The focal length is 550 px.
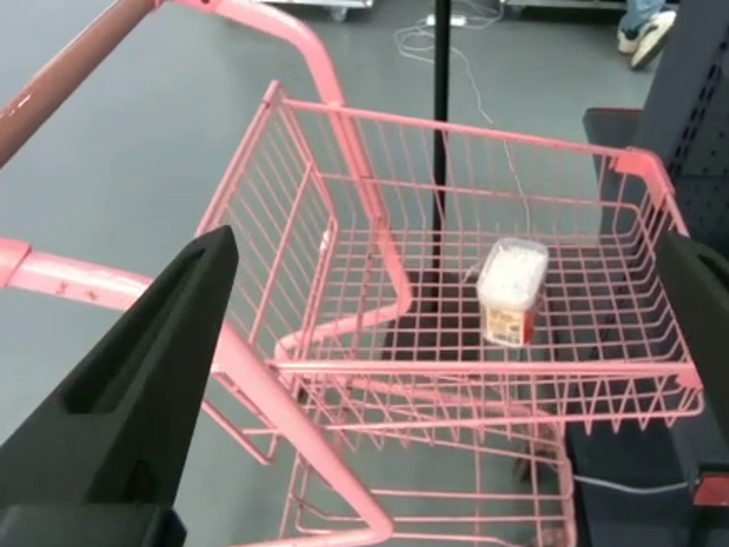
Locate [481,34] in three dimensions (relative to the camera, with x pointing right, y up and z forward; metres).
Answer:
(0.491, 1.000, 2.268)

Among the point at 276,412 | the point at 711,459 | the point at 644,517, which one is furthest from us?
the point at 644,517

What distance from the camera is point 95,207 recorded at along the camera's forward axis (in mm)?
1680

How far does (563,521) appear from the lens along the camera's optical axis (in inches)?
35.64

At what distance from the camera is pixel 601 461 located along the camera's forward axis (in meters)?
0.941

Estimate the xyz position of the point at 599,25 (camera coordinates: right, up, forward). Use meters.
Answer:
(1.017, 1.070, 2.299)

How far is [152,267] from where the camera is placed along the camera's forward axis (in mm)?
1511

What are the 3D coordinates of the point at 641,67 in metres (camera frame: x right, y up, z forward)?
(1.090, 0.810, 2.080)

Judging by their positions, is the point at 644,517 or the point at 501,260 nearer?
the point at 501,260

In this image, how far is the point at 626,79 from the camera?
203.3cm

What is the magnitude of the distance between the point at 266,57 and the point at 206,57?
0.235 m

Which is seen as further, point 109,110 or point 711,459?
point 109,110

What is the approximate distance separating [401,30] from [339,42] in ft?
0.900

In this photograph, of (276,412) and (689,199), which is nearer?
(276,412)

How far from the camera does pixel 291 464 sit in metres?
1.078

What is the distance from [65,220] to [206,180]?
40.0cm

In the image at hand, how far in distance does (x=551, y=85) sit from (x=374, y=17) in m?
0.861

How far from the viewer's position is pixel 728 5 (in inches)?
20.06

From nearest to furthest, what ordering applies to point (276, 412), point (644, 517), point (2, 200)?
point (276, 412)
point (644, 517)
point (2, 200)

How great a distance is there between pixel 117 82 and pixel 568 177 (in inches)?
65.07

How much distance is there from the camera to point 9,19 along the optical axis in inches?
97.95

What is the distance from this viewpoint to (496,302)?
21.61 inches

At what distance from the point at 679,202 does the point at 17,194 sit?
1.785 meters
